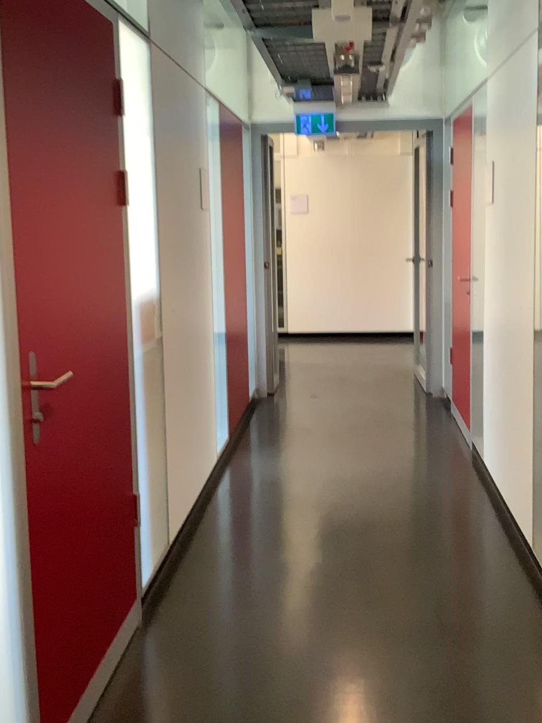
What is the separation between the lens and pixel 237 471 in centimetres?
490

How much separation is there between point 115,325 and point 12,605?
3.58ft

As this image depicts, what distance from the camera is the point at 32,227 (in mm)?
2076

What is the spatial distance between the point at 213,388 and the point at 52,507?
2.60 metres

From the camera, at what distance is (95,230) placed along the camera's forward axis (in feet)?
8.51

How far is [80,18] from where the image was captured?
239 cm

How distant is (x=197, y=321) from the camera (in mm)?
4389

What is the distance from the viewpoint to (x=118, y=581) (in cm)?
293

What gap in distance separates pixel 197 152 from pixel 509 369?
1936 millimetres

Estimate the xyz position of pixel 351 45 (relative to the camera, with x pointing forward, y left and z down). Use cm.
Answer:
(371, -36, -143)

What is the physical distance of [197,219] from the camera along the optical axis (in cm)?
438

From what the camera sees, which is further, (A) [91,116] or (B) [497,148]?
(B) [497,148]

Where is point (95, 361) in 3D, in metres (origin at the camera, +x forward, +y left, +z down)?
(2.64, 0.55, 0.00)

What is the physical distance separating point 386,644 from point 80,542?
44.0 inches

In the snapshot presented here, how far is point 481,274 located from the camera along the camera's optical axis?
4.53m

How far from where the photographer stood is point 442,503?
4216mm

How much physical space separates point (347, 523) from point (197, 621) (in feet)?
3.77

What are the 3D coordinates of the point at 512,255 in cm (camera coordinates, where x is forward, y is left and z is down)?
(377, -110, -48)

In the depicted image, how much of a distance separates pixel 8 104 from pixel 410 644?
6.92 ft
